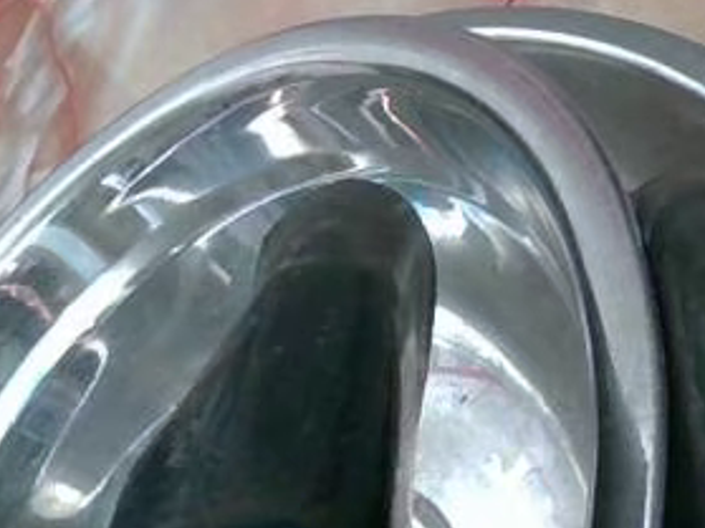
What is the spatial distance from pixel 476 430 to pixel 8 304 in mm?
87

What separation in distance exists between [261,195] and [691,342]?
0.326 feet

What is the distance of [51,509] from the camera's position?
6.81 inches

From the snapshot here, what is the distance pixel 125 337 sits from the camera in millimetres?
175

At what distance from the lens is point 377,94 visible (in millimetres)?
133

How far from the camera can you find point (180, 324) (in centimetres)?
17.0

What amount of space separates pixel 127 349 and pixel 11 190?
172mm

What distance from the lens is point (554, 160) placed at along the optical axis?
0.321 ft

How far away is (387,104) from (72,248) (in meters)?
0.069

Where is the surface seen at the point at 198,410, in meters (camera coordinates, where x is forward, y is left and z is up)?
(0.071, 0.010, -0.010)

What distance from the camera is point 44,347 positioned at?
0.591 feet

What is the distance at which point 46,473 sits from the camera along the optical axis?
0.574ft

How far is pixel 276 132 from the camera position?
0.504ft

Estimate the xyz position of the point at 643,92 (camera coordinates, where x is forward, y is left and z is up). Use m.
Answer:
(0.129, -0.037, 0.022)

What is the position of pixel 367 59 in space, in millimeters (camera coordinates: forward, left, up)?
(131, -2, 26)

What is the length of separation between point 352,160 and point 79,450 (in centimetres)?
7.1

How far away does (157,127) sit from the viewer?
0.164 metres

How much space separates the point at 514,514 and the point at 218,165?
71 millimetres
